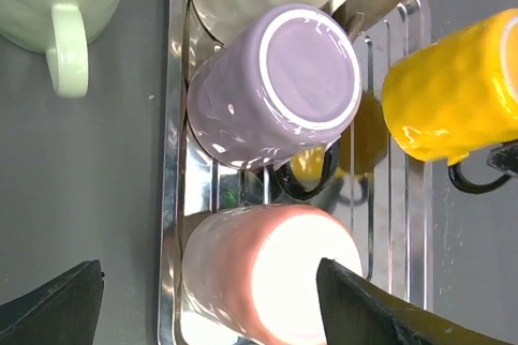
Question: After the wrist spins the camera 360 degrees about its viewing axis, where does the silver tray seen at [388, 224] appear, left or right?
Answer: Right

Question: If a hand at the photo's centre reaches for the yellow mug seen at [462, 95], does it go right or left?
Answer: Right

